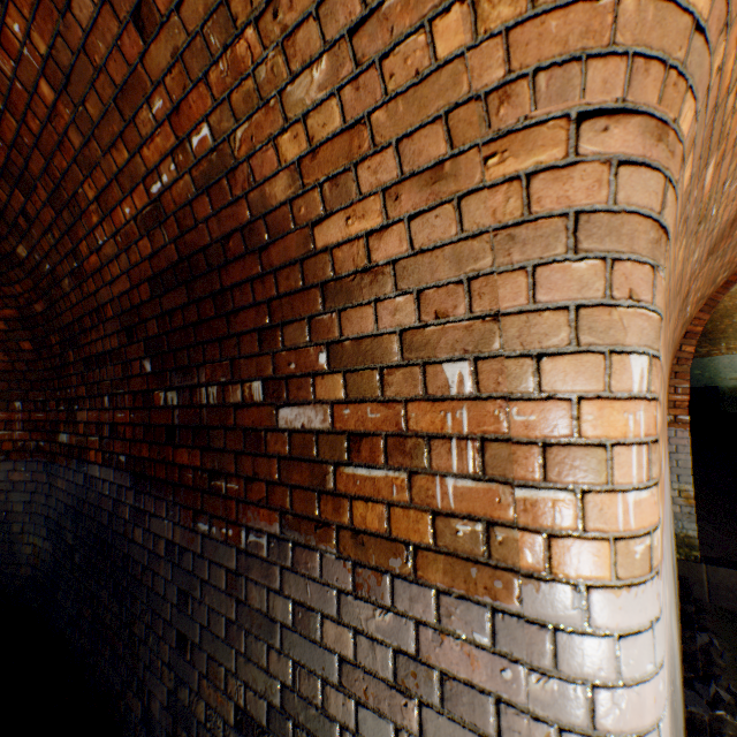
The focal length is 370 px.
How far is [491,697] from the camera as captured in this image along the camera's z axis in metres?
0.81

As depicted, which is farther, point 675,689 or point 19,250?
point 19,250

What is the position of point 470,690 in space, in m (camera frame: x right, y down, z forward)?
(0.23, 0.73, 0.84)

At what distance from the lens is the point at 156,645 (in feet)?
5.98

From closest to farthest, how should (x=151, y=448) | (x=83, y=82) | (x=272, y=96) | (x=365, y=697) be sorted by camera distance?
(x=365, y=697)
(x=272, y=96)
(x=83, y=82)
(x=151, y=448)

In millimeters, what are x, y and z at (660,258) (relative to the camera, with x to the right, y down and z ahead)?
(640, -241, 808)

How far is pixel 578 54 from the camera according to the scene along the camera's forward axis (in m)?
0.70

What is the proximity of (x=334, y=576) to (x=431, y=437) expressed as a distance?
0.56 m

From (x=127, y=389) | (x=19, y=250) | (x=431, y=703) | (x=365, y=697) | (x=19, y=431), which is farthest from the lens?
(x=19, y=431)

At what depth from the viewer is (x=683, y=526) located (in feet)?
14.8

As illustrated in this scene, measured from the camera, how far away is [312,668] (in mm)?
1149

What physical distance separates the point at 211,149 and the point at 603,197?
1252 mm

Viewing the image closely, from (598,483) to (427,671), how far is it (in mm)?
628

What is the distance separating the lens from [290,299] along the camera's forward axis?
1.24 m

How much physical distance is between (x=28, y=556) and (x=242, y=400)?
3607 millimetres

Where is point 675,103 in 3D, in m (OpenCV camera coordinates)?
(0.62, -0.54, 0.75)

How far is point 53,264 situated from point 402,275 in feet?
9.20

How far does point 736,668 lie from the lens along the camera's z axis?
3.33 meters

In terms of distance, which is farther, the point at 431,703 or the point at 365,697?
the point at 365,697

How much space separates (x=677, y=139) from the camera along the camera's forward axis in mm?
783

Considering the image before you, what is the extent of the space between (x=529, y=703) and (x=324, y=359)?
37.2 inches

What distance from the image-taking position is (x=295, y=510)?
1.24 metres

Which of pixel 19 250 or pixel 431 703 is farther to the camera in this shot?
pixel 19 250
